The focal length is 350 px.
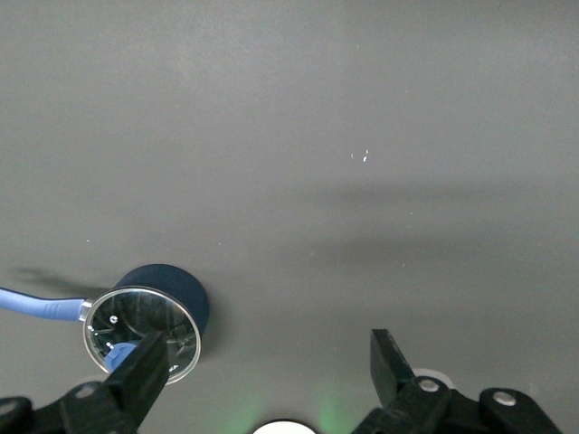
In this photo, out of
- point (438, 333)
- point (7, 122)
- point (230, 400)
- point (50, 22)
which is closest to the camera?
point (50, 22)

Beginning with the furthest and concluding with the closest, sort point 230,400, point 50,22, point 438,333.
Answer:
point 230,400 → point 438,333 → point 50,22

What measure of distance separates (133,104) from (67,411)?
468 mm

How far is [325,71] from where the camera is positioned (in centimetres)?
46.6

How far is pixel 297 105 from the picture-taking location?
48.0 cm

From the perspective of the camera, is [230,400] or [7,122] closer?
[7,122]

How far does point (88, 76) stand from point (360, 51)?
1.207 feet

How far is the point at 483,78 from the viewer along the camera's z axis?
46.5 centimetres

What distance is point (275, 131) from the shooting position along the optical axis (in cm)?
49.2

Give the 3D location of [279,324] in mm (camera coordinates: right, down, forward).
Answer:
(-23, 176, 596)

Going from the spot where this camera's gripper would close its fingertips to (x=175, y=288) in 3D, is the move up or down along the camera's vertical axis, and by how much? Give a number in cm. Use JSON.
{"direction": "down", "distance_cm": 4.0}

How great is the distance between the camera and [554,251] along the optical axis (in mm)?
545

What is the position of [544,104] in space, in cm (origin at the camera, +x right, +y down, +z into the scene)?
(34.4, -15.9, 47.5)

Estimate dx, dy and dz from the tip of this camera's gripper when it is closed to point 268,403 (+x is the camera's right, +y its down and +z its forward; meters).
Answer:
(-0.035, 0.280, 0.489)

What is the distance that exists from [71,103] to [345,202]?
0.41 metres

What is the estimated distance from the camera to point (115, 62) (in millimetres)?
466

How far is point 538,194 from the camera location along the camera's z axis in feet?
1.69

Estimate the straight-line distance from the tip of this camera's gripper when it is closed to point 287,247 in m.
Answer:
0.39

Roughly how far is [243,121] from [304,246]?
207 millimetres

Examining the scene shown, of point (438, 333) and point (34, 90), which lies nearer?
point (34, 90)

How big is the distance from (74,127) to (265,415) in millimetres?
590

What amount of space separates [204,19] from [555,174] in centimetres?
53.5

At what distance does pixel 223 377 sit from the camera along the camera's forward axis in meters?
0.64

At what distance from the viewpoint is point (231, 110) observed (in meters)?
0.48

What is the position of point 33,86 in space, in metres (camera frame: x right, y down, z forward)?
(-0.356, -0.185, 0.477)

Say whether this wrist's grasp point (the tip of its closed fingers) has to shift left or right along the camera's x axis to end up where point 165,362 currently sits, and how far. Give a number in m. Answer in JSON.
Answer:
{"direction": "left", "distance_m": 0.047}

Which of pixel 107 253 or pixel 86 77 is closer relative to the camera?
pixel 86 77
